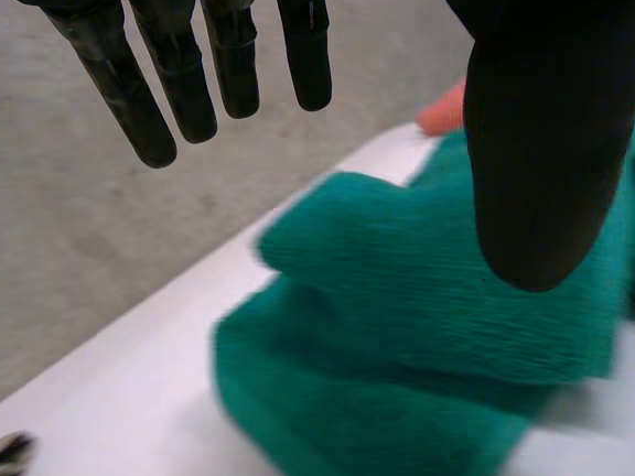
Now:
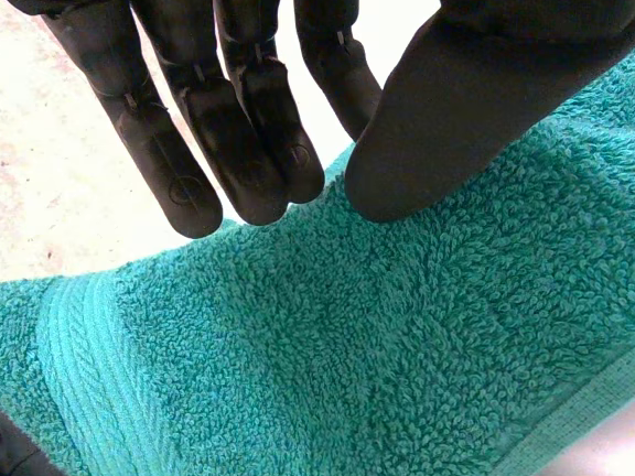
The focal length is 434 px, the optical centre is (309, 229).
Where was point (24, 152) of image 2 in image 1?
out of view
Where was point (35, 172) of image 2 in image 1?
out of view
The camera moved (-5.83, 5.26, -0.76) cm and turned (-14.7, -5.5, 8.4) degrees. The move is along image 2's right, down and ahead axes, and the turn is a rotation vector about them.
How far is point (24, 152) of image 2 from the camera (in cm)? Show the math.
In image 1: out of view, so can't triangulate
Depth ≈ 52.8 cm
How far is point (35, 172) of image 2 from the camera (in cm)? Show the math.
In image 1: out of view, so can't triangulate
Depth ≈ 53.6 cm
